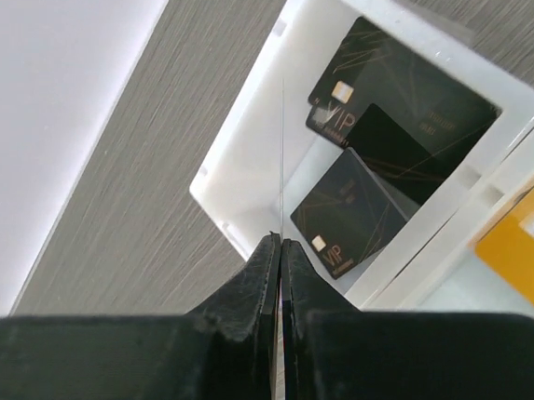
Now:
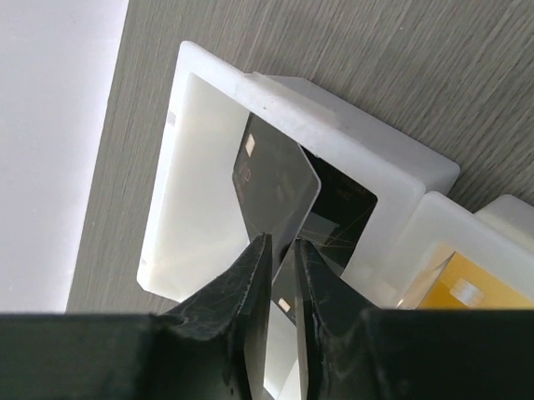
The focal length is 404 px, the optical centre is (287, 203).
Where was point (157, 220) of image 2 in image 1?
[233, 129]
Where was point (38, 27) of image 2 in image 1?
out of view
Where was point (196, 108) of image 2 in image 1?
[303, 23]
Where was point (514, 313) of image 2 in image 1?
on the gripper
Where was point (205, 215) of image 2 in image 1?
[270, 138]
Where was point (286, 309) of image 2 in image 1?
[321, 247]
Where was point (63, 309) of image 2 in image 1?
[46, 239]
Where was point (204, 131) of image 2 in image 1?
[301, 50]
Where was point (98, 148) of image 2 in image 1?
[131, 74]
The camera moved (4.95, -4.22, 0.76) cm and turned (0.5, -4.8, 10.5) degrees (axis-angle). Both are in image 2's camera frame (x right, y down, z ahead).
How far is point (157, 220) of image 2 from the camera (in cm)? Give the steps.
In image 1: (233, 129)
Lens distortion: small
Without the rotation = (233, 129) rotated by (-0.5, 4.8, -10.5) degrees = (255, 141)
Shift in x = 255 - 157 = 98 px
Pixels from centre = 255 - 287 = -32 px
Depth = (focal length * move right - pixels from centre * move ahead) / shift = (404 * 4.95 - (-32) * 0.76) / 98 = (1999.8 - (-24.32)) / 98 = 2024.12 / 98 = 20.7 cm
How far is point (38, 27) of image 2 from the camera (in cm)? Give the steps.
In image 1: out of view, so can't triangulate
Estimated depth ~ 31.2 cm
